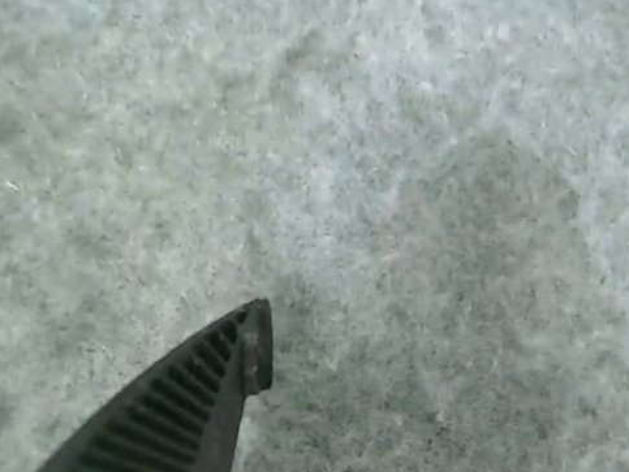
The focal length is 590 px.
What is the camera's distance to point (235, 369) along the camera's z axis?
114 millimetres

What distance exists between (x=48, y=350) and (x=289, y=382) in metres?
0.06

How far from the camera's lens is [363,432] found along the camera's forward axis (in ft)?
0.51

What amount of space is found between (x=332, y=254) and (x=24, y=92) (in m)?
0.08

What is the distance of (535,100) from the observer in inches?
6.71

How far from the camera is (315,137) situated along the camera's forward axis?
0.510 ft

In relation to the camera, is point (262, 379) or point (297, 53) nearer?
point (262, 379)

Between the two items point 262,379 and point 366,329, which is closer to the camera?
point 262,379

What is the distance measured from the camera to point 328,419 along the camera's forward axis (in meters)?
0.15

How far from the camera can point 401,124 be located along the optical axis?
161 millimetres

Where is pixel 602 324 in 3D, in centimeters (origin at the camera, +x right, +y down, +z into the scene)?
(8.3, 2.5, 17.3)

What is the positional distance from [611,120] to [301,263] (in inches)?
4.06

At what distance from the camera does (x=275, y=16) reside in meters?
0.15

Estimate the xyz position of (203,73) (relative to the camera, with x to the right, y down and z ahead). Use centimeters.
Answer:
(-2.8, -4.1, 14.9)

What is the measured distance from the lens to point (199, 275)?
5.77 inches

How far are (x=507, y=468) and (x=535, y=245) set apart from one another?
0.202 ft

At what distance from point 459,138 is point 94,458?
123 millimetres

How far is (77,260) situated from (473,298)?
10.3 centimetres

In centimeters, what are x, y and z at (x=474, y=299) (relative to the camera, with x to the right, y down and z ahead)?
(4.4, 1.7, 16.4)

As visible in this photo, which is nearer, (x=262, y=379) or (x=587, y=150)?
(x=262, y=379)

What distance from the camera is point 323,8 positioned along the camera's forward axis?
0.16 meters
